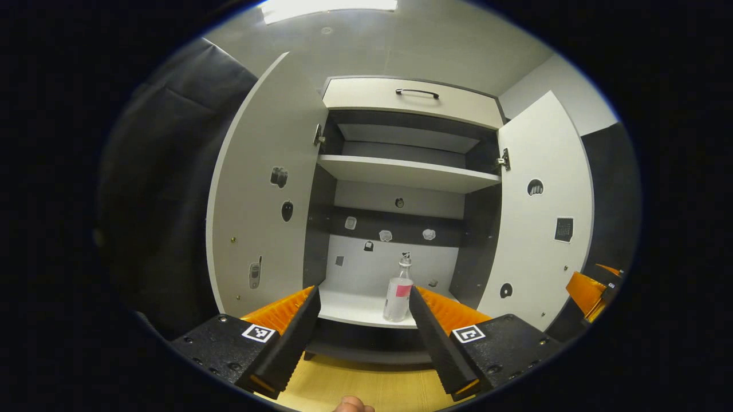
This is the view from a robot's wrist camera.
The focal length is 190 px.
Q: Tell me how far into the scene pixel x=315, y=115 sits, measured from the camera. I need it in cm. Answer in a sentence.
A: Pixel x=315, y=115 sits 35.6 centimeters from the camera.
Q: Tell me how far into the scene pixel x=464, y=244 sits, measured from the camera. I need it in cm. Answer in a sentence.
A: Pixel x=464, y=244 sits 57.7 centimeters from the camera.
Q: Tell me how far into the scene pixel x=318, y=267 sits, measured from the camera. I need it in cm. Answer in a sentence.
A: Pixel x=318, y=267 sits 55.9 centimeters from the camera.
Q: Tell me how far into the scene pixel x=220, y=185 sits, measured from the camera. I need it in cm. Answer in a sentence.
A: Pixel x=220, y=185 sits 15.2 centimeters from the camera.
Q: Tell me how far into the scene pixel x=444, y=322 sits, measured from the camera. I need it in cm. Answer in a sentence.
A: Pixel x=444, y=322 sits 8.4 centimeters from the camera.
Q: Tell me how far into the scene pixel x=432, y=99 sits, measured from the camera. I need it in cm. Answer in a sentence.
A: Pixel x=432, y=99 sits 39.4 centimeters from the camera.
